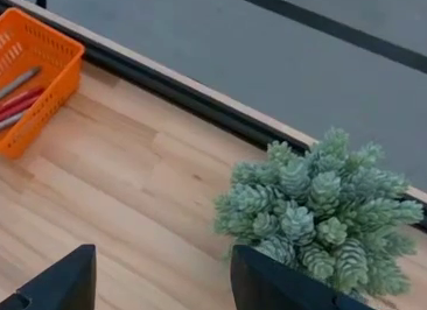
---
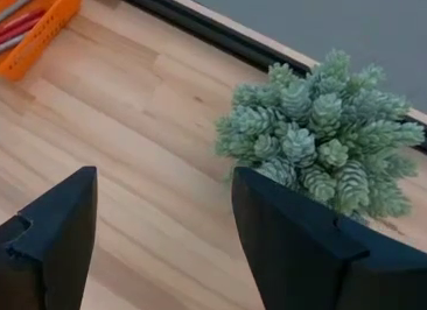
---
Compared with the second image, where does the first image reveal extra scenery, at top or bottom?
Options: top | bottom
top
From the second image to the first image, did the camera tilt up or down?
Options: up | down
up
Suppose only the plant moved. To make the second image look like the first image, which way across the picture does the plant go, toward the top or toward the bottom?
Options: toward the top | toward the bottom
toward the bottom
